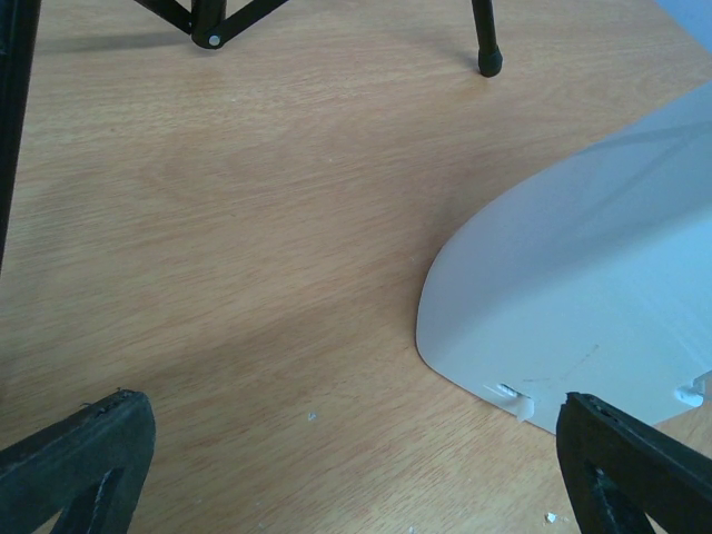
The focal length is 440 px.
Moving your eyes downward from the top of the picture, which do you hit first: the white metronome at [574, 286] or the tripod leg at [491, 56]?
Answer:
the tripod leg
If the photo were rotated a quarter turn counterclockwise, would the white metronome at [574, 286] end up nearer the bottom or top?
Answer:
top
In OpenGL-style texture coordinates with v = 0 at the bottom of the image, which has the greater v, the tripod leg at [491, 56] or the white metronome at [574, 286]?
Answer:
the tripod leg
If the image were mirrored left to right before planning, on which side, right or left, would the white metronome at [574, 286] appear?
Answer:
left
